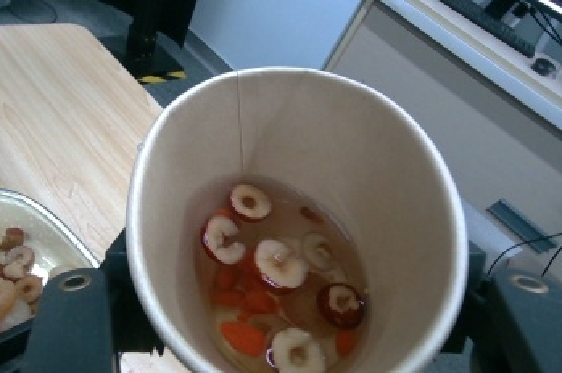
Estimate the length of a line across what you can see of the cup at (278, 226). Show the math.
Actual span ≈ 6.9 cm
Opposite edges: (128, 226), (464, 226)
Apparent span = 464 - 128 = 336 px
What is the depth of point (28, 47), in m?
0.492
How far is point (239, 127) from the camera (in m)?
0.110
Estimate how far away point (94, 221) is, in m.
0.361
